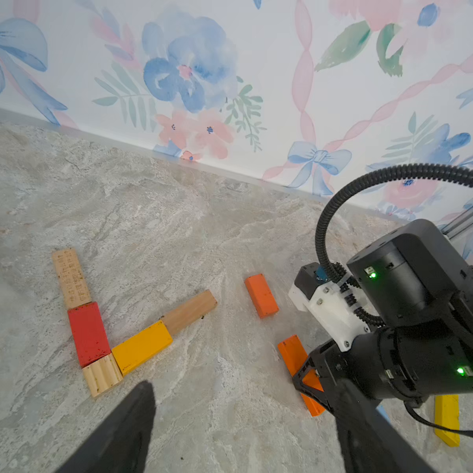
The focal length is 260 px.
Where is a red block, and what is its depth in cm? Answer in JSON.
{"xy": [88, 334], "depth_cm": 28.5}
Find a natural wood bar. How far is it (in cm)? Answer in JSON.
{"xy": [72, 277], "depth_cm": 31.1}
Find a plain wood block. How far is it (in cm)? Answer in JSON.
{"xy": [188, 306], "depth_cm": 34.6}
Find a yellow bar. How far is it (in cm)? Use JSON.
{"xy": [447, 418], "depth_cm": 40.1}
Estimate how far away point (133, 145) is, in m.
0.504
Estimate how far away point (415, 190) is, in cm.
67.4
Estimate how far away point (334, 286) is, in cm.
27.9
